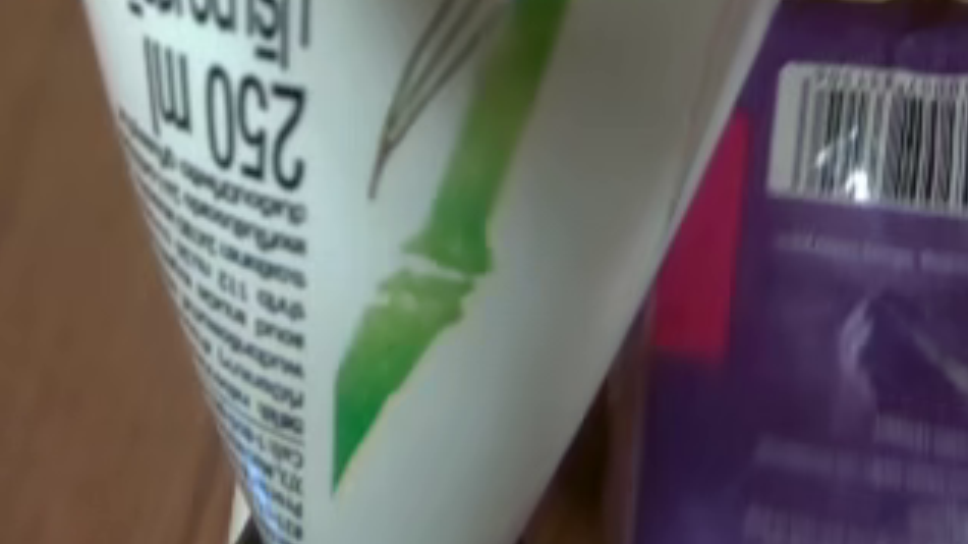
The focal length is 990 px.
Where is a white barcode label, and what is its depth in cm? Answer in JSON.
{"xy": [908, 142], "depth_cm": 13.7}
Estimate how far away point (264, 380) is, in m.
0.066
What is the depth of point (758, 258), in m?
0.145
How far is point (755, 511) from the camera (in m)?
0.147
